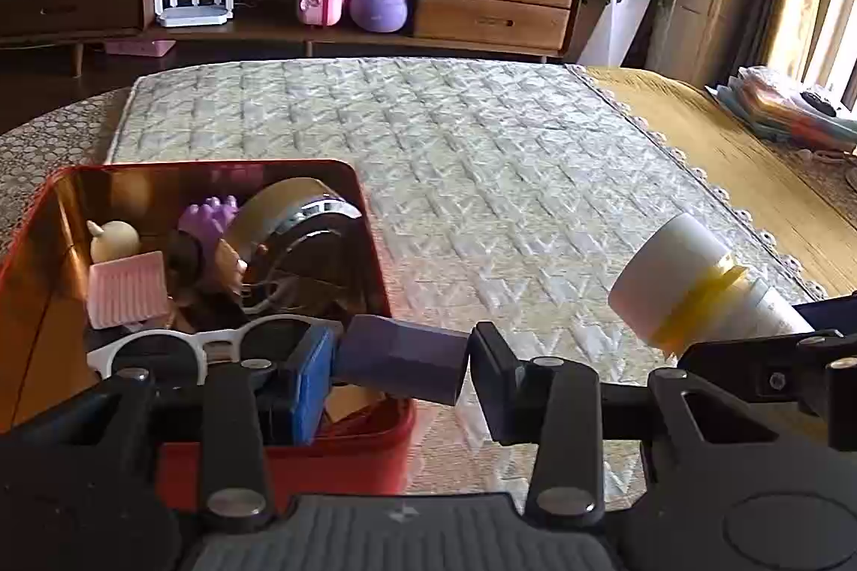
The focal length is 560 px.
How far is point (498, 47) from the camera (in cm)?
172.8
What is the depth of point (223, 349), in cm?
24.4
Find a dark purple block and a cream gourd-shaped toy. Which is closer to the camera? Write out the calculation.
Dark purple block: pixel (396, 358), depth ≈ 14.7 cm
Cream gourd-shaped toy: pixel (113, 242), depth ≈ 28.7 cm
Comparison: 14.7 < 28.7
Closer to the camera: dark purple block
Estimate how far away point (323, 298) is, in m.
0.288
